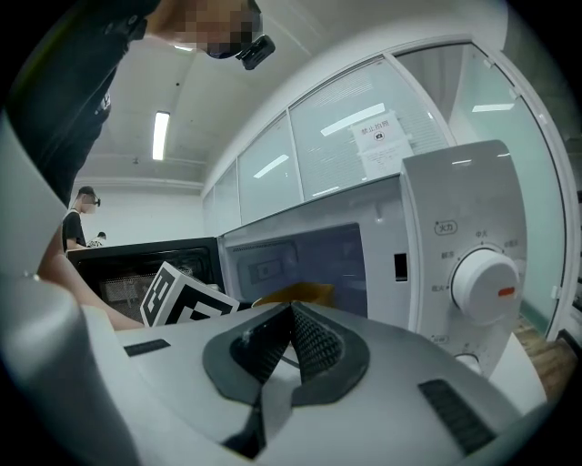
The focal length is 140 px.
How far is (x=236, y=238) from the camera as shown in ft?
0.804

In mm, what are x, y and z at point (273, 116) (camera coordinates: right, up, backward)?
(-217, 1363, -1297)

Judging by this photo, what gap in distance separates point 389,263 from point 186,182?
12.780 feet

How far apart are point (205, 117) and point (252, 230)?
3.263 m

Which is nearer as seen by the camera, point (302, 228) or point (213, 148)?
point (302, 228)

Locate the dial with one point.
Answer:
[486,282]

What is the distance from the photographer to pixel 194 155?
2.789 meters

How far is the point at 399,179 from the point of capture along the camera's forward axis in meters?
0.085

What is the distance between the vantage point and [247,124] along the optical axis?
1656 millimetres

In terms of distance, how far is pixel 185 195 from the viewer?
9.781ft

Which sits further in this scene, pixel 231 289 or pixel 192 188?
pixel 192 188

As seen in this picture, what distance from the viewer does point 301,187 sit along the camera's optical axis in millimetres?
1105

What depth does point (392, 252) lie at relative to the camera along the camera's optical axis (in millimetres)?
97

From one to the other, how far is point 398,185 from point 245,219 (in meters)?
1.762

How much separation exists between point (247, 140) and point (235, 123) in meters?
0.771

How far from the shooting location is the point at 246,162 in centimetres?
166.3

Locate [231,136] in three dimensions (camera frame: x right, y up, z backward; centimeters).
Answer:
(-106.0, 171.5, -199.9)

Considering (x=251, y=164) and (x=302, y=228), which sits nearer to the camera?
(x=302, y=228)
